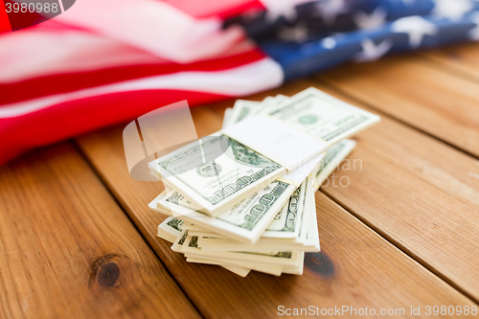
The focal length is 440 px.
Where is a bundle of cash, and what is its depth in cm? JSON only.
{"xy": [256, 182], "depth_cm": 31.2}
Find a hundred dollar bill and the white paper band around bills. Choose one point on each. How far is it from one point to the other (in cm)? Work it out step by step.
Hundred dollar bill: pixel (233, 217), depth ≈ 29.0 cm
White paper band around bills: pixel (276, 141), depth ≈ 35.8 cm
Difference in the image plane ≈ 6.3 cm
Depth difference = 35.8 - 29.0 = 6.8 cm
Total distance = √(difference in the image plane² + depth difference²) = √(6.3² + 6.8²) = 9.3 cm
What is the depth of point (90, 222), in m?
0.336
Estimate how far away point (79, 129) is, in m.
0.416
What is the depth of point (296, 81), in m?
0.517
